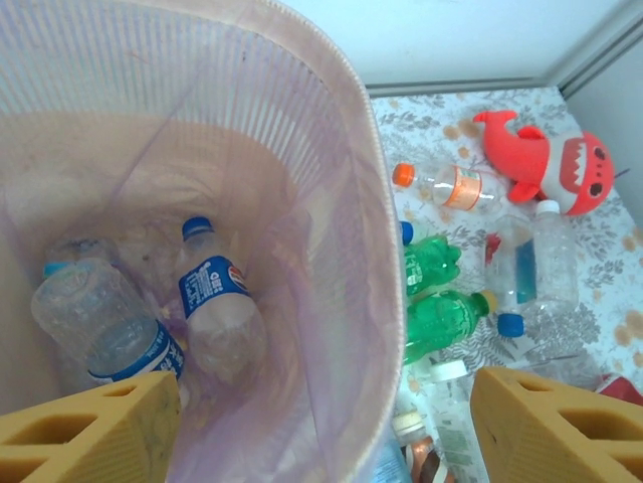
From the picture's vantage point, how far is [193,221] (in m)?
0.39

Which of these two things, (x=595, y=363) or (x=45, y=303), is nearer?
(x=45, y=303)

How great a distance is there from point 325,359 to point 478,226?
0.45 meters

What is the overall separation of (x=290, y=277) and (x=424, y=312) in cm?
22.7

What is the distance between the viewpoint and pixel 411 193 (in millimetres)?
569

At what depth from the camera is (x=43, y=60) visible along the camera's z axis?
21.9 cm

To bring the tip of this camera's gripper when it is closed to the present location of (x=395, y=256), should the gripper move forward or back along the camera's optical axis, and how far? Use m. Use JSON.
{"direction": "forward", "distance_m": 0.076}

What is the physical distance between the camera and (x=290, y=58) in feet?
0.71

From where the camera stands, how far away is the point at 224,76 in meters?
0.24

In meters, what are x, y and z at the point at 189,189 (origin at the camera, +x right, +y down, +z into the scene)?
(-0.114, -0.046, 0.352)

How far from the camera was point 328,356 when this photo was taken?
0.20 m

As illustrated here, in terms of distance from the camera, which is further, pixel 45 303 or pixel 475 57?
pixel 475 57

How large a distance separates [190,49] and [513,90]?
0.69 meters

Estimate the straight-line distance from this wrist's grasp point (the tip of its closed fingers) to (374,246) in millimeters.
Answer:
95

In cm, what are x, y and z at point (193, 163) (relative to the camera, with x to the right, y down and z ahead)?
(-10.0, -6.3, 31.9)

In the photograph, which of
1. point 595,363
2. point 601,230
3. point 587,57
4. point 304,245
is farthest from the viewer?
point 587,57

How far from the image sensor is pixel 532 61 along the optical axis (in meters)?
0.76

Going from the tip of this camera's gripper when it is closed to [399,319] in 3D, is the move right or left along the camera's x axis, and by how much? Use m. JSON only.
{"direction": "right", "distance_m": 0.031}

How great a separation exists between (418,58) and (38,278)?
60.8cm

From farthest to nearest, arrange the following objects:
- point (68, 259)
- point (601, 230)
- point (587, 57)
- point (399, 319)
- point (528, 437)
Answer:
point (587, 57), point (601, 230), point (68, 259), point (399, 319), point (528, 437)

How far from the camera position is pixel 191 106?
0.26 metres

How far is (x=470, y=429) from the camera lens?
420 millimetres

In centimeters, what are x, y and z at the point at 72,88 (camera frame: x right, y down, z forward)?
(-14.9, -9.3, 23.8)

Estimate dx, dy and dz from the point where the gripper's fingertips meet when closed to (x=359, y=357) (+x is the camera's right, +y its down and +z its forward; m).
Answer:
(0.016, 0.014, 0.072)

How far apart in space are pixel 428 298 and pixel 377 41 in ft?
1.25

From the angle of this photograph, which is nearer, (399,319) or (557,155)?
(399,319)

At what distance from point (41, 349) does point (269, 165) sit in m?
0.23
